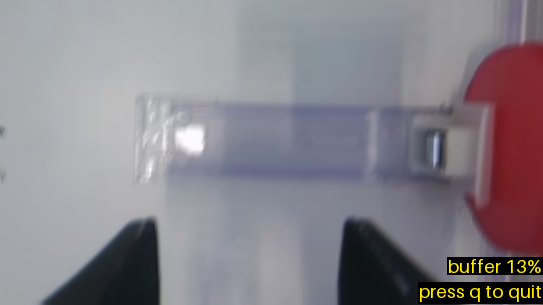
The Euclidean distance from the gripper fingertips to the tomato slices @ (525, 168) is twelve centimetres.
